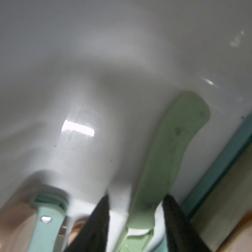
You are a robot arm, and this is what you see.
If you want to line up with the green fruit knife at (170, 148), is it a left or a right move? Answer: right
